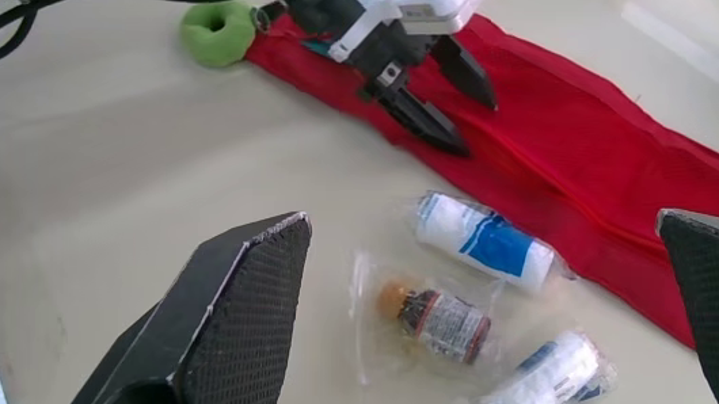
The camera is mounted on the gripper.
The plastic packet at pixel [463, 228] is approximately 0.034 metres in width.
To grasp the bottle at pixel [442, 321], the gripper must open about 0.029 metres.
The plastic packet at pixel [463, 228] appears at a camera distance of 0.311 metres.
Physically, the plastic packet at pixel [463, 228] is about 0.099 metres in length.
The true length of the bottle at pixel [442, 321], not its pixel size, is 0.062 metres.
